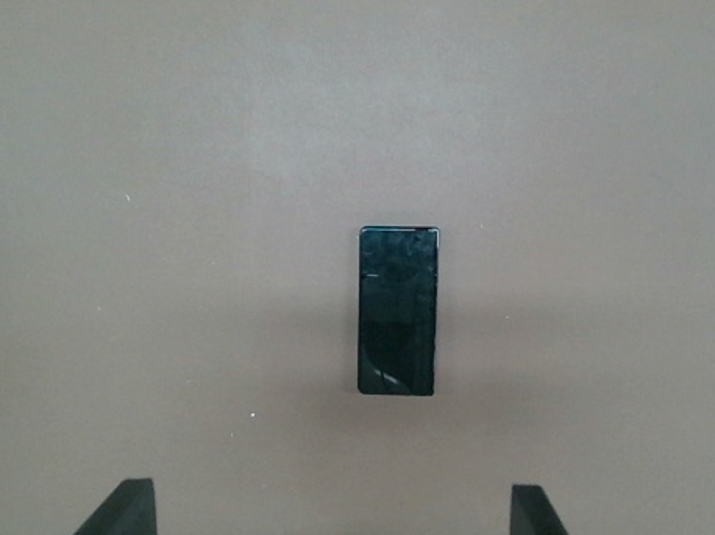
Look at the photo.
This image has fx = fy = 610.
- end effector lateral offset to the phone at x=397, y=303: Right by 3.2 cm
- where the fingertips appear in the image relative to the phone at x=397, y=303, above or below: Below
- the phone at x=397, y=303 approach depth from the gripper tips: 39.2 cm
